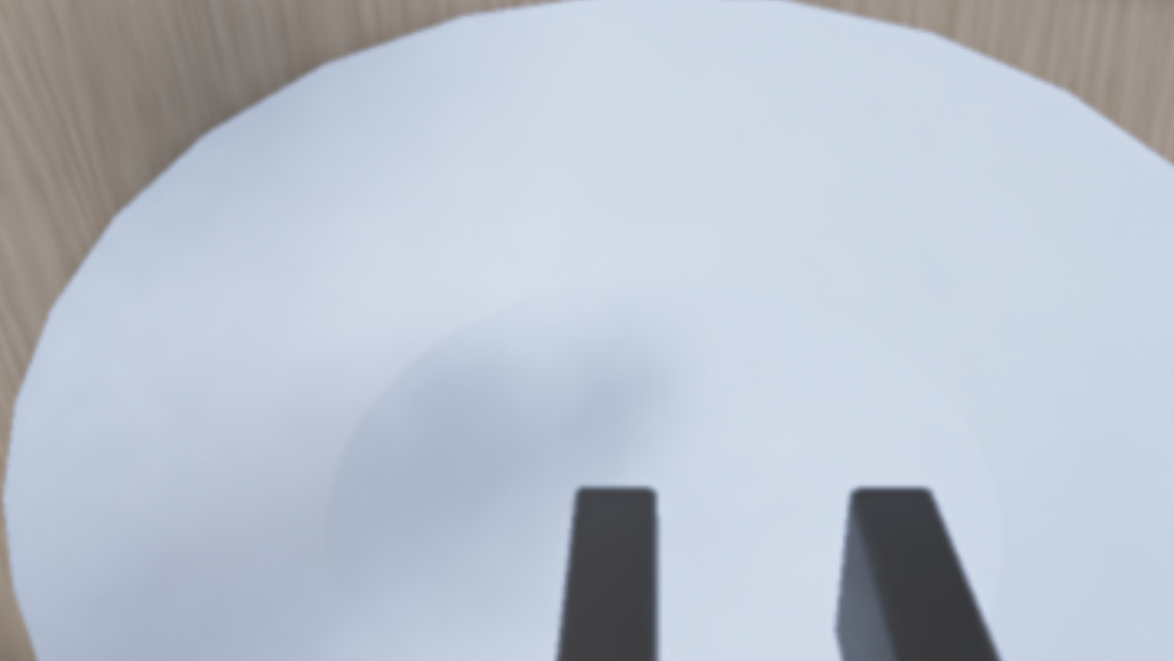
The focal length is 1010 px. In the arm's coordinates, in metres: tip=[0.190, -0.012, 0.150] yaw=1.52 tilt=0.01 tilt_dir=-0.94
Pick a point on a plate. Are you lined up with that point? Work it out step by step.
Plate: pixel (708, 335)
Going straight down, the gripper lands at: (718, 277)
Gap right in the image ≈ -0.001 m
Gap up in the image ≈ -0.011 m
Image right, in the arm's axes = (cos(yaw), sin(yaw)) = (cos(1.52), sin(1.52)) = (0.051, 0.999)
Image up, in the arm's axes = (-sin(yaw), cos(yaw)) = (-0.999, 0.051)
Move = gap right × image right + gap up × image up = -0.001 × (0.051, 0.999) + (-0.011) × (-0.999, 0.051) = (0.011, -0.002) m
Goal = tip + move = (0.190, -0.012) + (0.011, -0.002) = (0.201, -0.014) m
Length of the move = √(0.011² + (-0.002)²) = 0.011 m
Lined up (within 0.02 m)? 0.011 < 0.02, so yes
